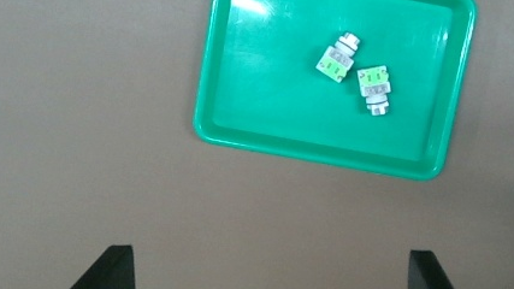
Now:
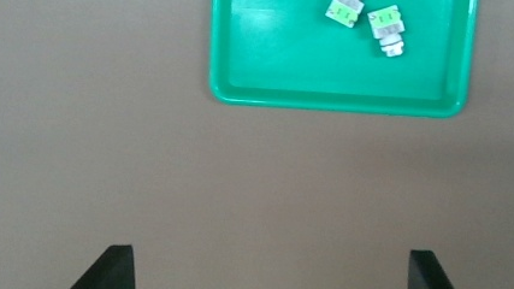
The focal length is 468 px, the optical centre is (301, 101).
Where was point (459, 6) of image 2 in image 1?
[446, 73]
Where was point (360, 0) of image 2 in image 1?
[351, 57]
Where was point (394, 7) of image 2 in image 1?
[383, 68]
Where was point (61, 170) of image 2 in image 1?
[32, 189]
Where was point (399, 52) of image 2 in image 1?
[383, 112]
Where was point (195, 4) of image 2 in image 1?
[188, 41]
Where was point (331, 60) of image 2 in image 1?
[316, 111]
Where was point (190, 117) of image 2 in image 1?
[170, 151]
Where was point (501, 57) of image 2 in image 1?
[482, 126]
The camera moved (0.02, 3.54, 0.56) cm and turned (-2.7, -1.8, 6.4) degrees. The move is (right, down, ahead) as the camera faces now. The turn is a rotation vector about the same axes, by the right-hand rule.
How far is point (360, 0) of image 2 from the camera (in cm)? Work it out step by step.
Match in image 1: (351, 57)
Lens distortion: small
Without the rotation = (351, 57) rotated by (2.7, 1.8, -6.4) degrees = (360, 28)
Parallax in y = 28 - 0 = 28 px
Pixels from centre = 28 - 101 = -73 px
Depth = (focal length × move down - pixels from centre × move ahead) / parallax = (468 × 3.54 - (-73) × 0.56) / 28 = (1656.72 - (-40.88)) / 28 = 1697.6 / 28 = 60.6 cm
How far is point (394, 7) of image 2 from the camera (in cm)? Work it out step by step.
Match in image 1: (383, 68)
Lens distortion: small
Without the rotation = (383, 68) rotated by (2.7, 1.8, -6.4) degrees = (393, 36)
Parallax in y = 36 - 7 = 29 px
Pixels from centre = 36 - 101 = -65 px
Depth = (focal length × move down - pixels from centre × move ahead) / parallax = (468 × 3.54 - (-65) × 0.56) / 29 = (1656.72 - (-36.4)) / 29 = 1693.12 / 29 = 58.4 cm
